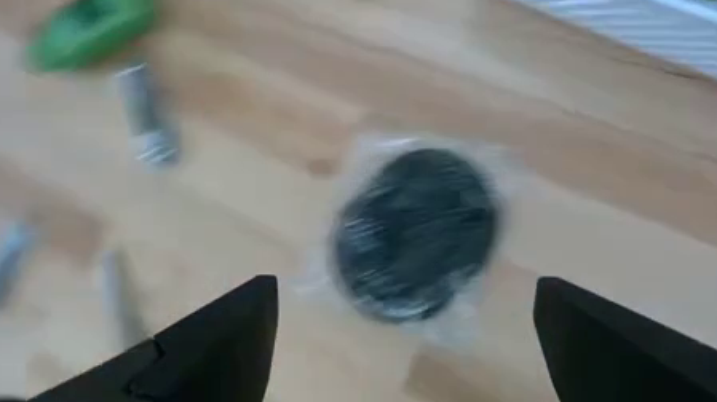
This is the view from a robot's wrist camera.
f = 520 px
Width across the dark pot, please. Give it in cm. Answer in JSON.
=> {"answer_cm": 9.9}
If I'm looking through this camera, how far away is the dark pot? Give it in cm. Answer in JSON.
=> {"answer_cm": 27.5}
